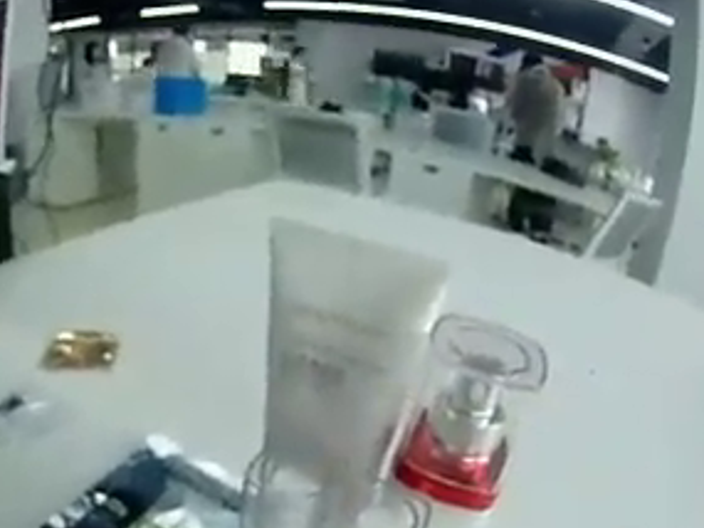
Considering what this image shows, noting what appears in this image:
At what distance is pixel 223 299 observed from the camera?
0.56 m

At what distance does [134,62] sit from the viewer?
4.53m

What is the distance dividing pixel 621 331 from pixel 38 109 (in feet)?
13.13

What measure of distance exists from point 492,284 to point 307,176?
1.53 m

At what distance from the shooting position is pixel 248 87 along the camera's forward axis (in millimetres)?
4961

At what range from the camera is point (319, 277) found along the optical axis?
168 millimetres

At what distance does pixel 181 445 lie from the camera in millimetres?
323

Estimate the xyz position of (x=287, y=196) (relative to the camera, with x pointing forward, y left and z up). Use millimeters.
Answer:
(1099, 130, 144)

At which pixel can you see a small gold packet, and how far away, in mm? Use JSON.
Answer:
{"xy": [82, 351], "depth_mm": 411}

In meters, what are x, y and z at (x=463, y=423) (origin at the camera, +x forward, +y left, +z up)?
(0.156, -0.036, -0.047)

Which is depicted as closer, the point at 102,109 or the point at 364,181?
the point at 364,181

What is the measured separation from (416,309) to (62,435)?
0.28 metres

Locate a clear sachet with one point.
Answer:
[18, 413]

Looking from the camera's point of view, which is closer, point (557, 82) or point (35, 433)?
point (35, 433)

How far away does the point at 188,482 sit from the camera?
0.29 m

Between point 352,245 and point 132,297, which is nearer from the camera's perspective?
point 352,245

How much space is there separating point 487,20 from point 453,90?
85.6cm

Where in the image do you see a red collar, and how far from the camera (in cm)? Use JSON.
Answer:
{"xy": [463, 437], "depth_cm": 15.6}

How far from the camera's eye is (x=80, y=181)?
337.1 centimetres

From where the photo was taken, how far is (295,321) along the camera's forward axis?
0.17 meters

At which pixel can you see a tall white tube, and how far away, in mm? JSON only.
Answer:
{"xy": [344, 371], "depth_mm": 168}
